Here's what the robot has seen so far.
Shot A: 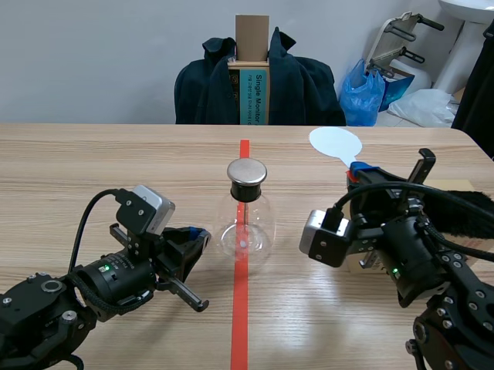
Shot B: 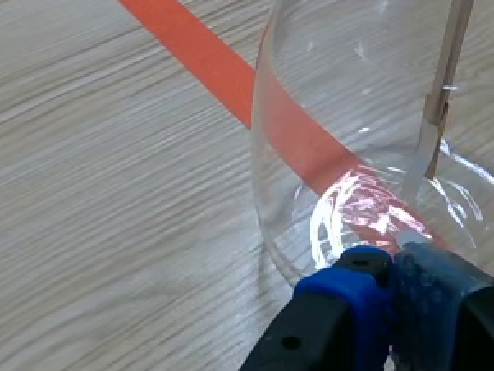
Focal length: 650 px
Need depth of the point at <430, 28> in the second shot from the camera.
12.1 centimetres
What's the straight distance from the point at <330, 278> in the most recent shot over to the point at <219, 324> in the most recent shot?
8.1 centimetres
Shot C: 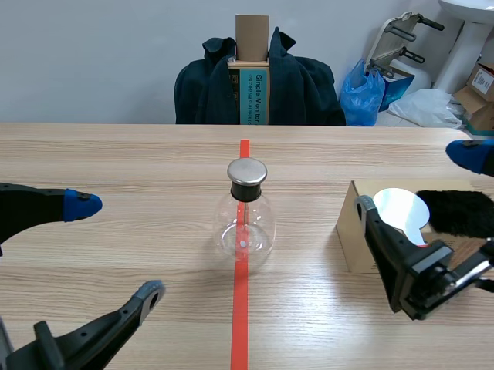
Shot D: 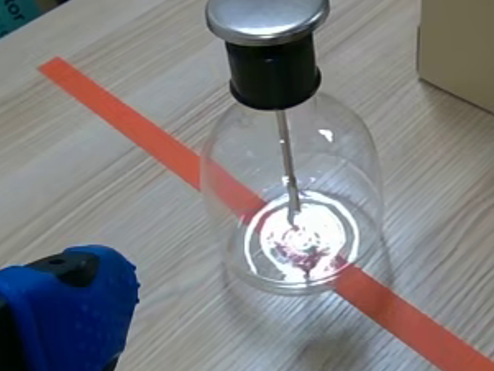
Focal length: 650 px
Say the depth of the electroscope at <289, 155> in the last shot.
29.6 centimetres
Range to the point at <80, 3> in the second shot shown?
29.0 centimetres
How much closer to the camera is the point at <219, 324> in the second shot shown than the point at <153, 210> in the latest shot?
22.9 centimetres
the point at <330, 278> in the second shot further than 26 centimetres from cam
no
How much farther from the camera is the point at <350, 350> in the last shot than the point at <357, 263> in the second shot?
20.3 centimetres
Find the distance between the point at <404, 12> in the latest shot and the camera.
50.5 centimetres
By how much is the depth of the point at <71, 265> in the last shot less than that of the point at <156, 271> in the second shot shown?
10.2 centimetres
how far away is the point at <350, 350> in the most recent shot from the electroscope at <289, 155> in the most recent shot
10.6 centimetres
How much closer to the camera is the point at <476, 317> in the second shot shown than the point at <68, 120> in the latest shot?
39.7 centimetres
